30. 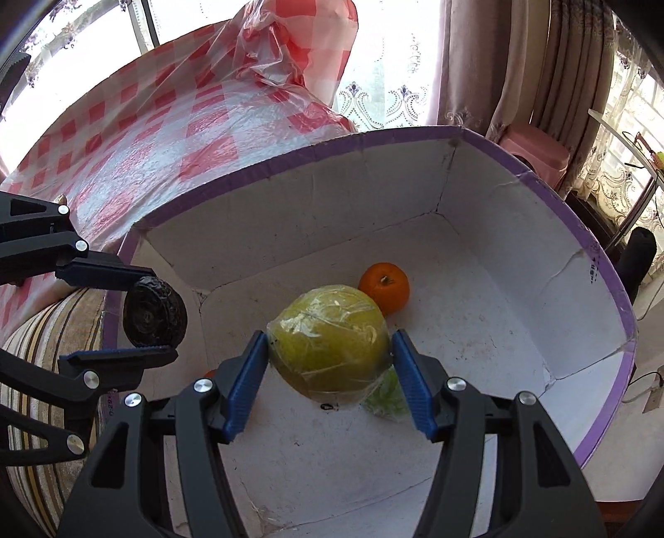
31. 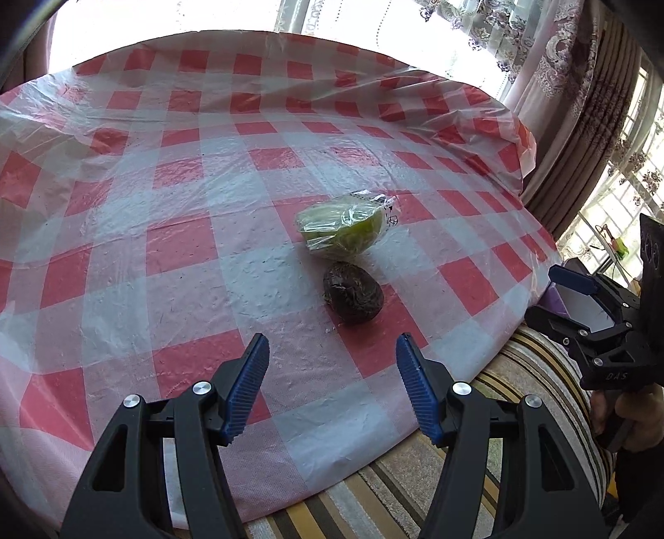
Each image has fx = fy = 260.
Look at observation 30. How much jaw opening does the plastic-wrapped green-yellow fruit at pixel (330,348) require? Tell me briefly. I'd estimate 0.054 m.
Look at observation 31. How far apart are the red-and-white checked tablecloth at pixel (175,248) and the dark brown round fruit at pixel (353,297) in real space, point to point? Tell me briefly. The distance is about 0.134 m.
